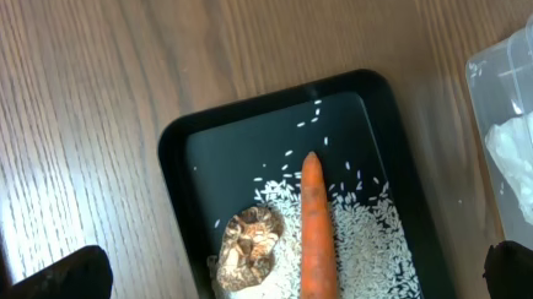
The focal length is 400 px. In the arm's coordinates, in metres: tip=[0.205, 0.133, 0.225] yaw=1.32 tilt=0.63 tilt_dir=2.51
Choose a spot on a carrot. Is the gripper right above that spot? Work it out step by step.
Carrot: pixel (319, 272)
Spot straight below the gripper: (222, 201)
Gap right in the image ≈ 0.072 m
Gap up in the image ≈ -0.053 m
Image right, in the arm's axes = (cos(yaw), sin(yaw)) = (cos(1.32), sin(1.32)) = (0.248, 0.969)
Image up, in the arm's axes = (-sin(yaw), cos(yaw)) = (-0.969, 0.248)
Move = gap right × image right + gap up × image up = 0.072 × (0.248, 0.969) + (-0.053) × (-0.969, 0.248) = (0.069, 0.057) m
Goal = tip + move = (0.205, 0.133) + (0.069, 0.057) = (0.274, 0.190) m
Length of the move = √(0.069² + 0.057²) = 0.089 m
Lined up (within 0.02 m)? 0.089 ≥ 0.02, so no
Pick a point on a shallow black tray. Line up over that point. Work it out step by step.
Shallow black tray: pixel (219, 143)
Spot straight below the gripper: (222, 201)
Gap right in the image ≈ -0.005 m
Gap up in the image ≈ 0.046 m
Image right, in the arm's axes = (cos(yaw), sin(yaw)) = (cos(1.32), sin(1.32)) = (0.248, 0.969)
Image up, in the arm's axes = (-sin(yaw), cos(yaw)) = (-0.969, 0.248)
Move = gap right × image right + gap up × image up = -0.005 × (0.248, 0.969) + 0.046 × (-0.969, 0.248) = (-0.046, 0.007) m
Goal = tip + move = (0.205, 0.133) + (-0.046, 0.007) = (0.159, 0.140) m
Length of the move = √((-0.046)² + 0.007²) = 0.047 m
Lined up before the move (within 0.02 m)? 0.047 ≥ 0.02, so no
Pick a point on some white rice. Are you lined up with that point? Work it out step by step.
White rice: pixel (377, 277)
Spot straight below the gripper: (222, 201)
Gap right in the image ≈ 0.131 m
Gap up in the image ≈ -0.065 m
Image right, in the arm's axes = (cos(yaw), sin(yaw)) = (cos(1.32), sin(1.32)) = (0.248, 0.969)
Image up, in the arm's axes = (-sin(yaw), cos(yaw)) = (-0.969, 0.248)
Move = gap right × image right + gap up × image up = 0.131 × (0.248, 0.969) + (-0.065) × (-0.969, 0.248) = (0.095, 0.111) m
Goal = tip + move = (0.205, 0.133) + (0.095, 0.111) = (0.300, 0.244) m
Length of the move = √(0.095² + 0.111²) = 0.146 m
Lined up (within 0.02 m)? 0.146 ≥ 0.02, so no
